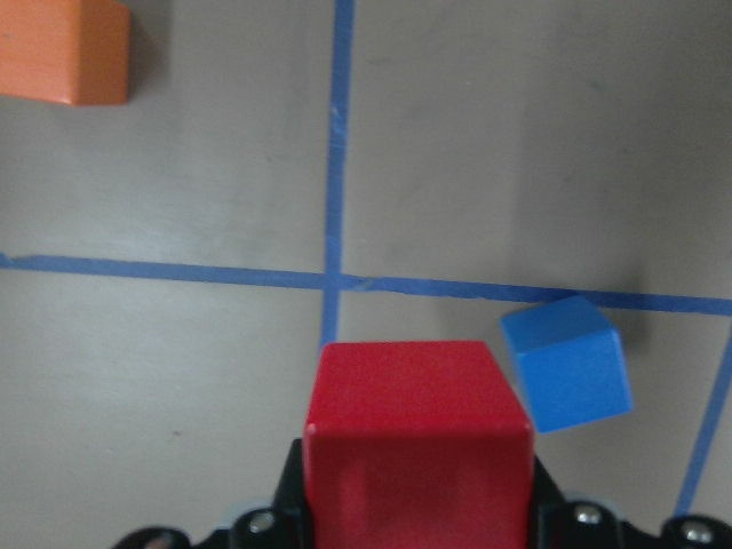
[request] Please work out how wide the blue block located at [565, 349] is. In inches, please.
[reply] 2.0in
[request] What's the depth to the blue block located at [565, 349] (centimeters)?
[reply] 25.9cm
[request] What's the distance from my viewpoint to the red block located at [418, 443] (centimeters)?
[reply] 11.1cm
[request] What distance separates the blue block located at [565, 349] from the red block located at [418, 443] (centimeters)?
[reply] 17.1cm
